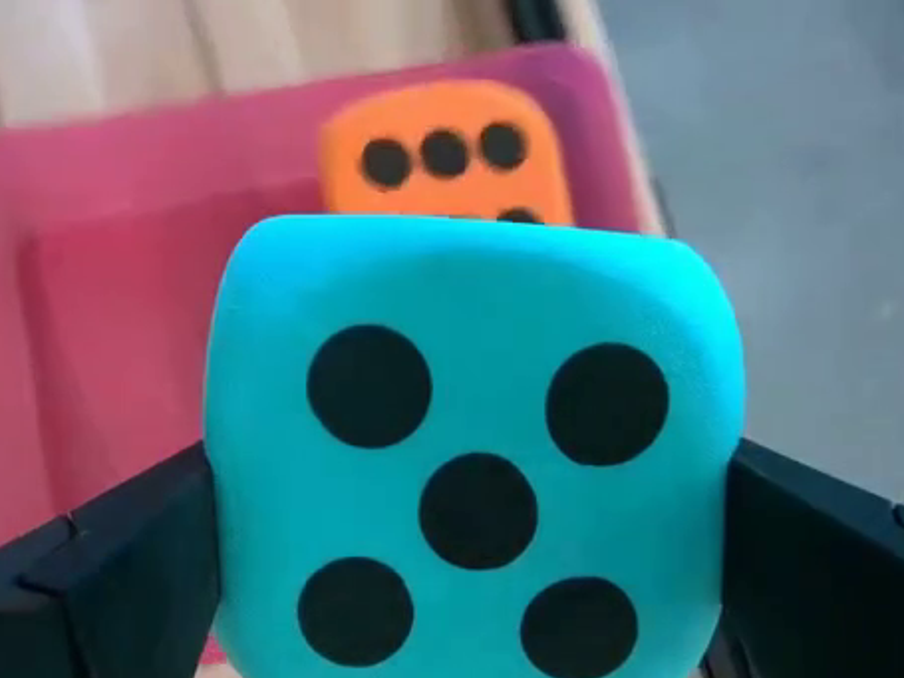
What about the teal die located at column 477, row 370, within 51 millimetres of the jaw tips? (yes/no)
Yes.
